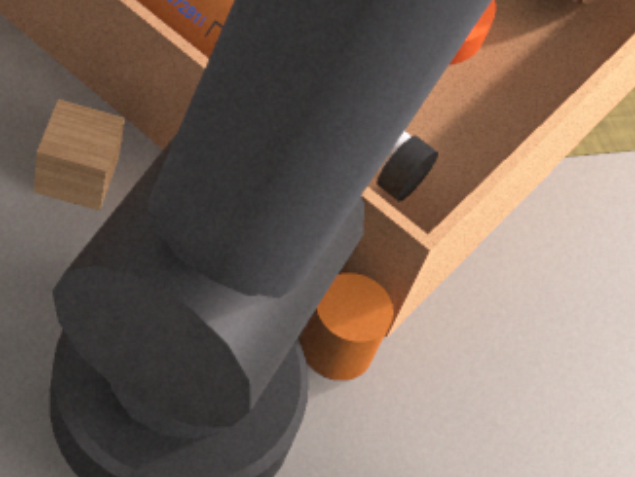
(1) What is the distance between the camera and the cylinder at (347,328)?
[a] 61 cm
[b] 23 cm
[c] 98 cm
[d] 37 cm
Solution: a
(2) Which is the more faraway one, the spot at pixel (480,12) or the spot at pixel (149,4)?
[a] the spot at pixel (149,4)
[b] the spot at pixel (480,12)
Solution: a
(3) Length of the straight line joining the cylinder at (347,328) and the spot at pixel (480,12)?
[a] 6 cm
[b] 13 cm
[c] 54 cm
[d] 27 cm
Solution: d
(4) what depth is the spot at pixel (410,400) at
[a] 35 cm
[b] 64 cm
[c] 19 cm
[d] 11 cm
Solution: b
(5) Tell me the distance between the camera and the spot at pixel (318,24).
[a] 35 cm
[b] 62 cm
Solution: a
